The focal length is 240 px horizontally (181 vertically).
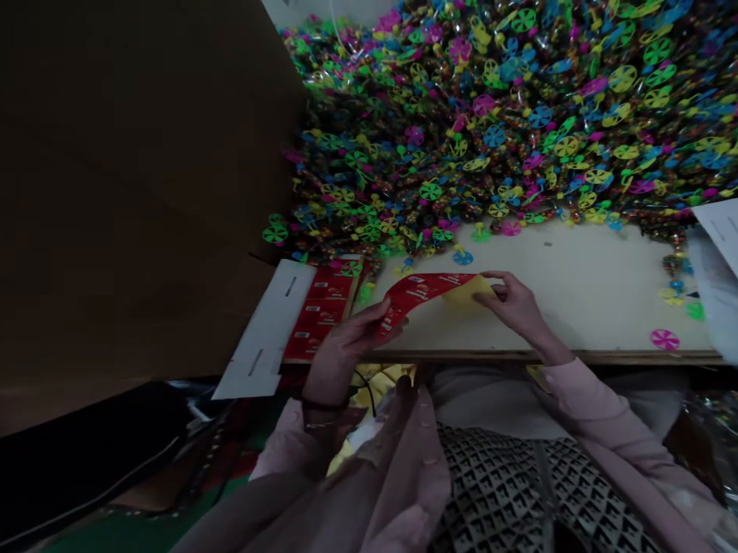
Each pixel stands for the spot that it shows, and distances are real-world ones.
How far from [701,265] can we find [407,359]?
0.613 meters

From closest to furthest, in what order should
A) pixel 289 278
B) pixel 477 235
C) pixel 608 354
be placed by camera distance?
pixel 608 354, pixel 477 235, pixel 289 278

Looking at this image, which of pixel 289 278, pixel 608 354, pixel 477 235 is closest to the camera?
pixel 608 354

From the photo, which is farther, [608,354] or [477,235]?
[477,235]

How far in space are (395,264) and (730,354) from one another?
0.622 m

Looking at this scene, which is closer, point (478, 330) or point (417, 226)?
point (478, 330)

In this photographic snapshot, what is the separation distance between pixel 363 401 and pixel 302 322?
2.440ft

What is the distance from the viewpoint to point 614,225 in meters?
0.368

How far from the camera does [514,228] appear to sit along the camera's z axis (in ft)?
1.521

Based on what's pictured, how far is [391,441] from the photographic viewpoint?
22.5 centimetres

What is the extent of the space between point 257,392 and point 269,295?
214 millimetres

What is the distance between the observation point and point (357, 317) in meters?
0.329

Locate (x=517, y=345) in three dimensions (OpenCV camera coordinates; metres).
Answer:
(0.254, 0.160, 0.374)

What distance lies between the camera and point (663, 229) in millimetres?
343

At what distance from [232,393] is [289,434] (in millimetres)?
180

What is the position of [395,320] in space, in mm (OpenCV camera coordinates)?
(31, 67, 284)

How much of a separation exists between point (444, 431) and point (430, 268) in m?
0.349

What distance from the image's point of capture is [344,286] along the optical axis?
52.2cm

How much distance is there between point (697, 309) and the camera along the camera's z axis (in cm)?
29.3

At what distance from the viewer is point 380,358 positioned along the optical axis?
41.2cm

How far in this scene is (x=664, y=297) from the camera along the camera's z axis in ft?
1.049

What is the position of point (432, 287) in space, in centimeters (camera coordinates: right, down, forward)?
(8.2, 2.0, 31.1)

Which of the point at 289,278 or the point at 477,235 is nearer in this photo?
the point at 477,235
